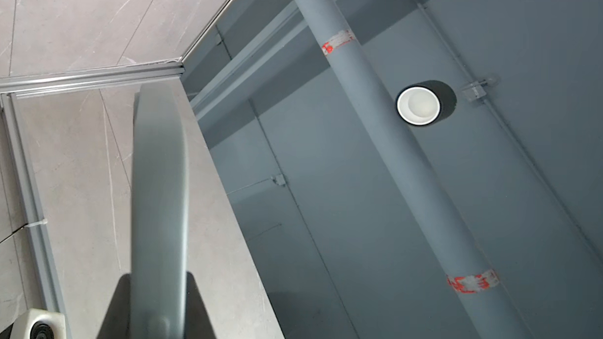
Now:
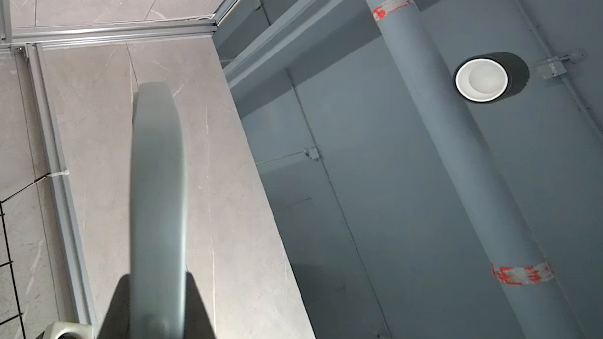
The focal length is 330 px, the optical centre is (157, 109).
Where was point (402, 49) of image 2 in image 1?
[350, 80]
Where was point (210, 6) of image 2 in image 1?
[177, 50]
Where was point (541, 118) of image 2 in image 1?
[472, 136]
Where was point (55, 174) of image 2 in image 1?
[33, 224]
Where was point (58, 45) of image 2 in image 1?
[32, 94]
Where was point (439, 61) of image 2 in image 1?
[382, 90]
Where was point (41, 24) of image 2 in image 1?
[15, 74]
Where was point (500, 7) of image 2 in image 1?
[427, 40]
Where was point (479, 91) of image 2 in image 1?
[418, 115]
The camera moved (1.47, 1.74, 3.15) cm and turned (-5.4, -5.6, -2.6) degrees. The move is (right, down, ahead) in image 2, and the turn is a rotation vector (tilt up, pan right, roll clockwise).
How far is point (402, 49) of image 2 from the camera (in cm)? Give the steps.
Same point in image 1: (350, 80)
Lens distortion: small
Corrected for the turn = (350, 80) rotated by (5.4, 5.6, 2.6) degrees = (401, 56)
Shift in y = 56 - 49 = 7 px, too small to triangulate
Estimated depth ≈ 151.5 cm
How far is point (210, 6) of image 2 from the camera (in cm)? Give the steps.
Same point in image 1: (177, 50)
Lens distortion: small, but non-square pixels can throw off triangulation
Estimated depth ≈ 82.7 cm
